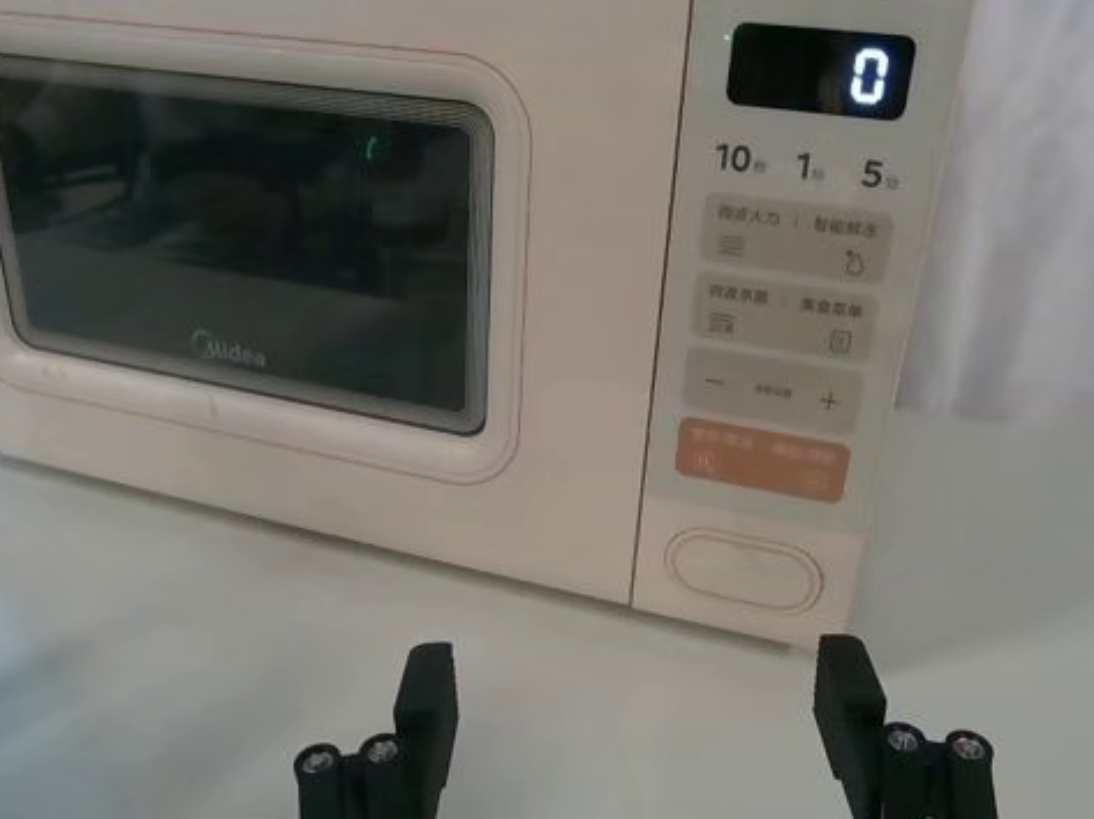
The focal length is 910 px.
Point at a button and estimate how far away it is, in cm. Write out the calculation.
Location: (745, 563)
Edge pixels: (666, 553), (822, 586)
Size in pixels = √((822 − 666)² + (586 − 553)²) = 159 px
Actual size ≈ 5.8 cm
Distance from the camera = focal length × actual size ÷ size in pixels = 910 × 5.8 ÷ 159 = 33.2 cm
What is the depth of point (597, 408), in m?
0.329
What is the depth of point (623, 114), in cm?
28.9
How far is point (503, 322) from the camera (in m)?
0.330
